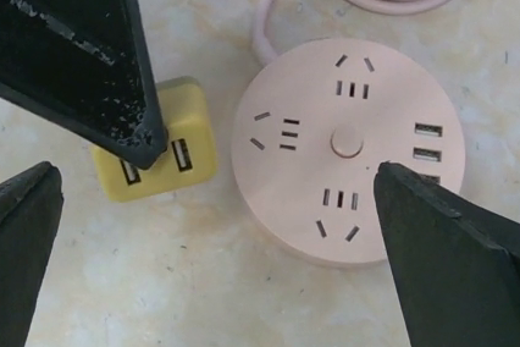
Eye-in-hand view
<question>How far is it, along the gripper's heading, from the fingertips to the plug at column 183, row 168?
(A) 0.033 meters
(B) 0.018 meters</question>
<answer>B</answer>
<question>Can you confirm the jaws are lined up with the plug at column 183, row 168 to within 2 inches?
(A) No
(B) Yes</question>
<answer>B</answer>
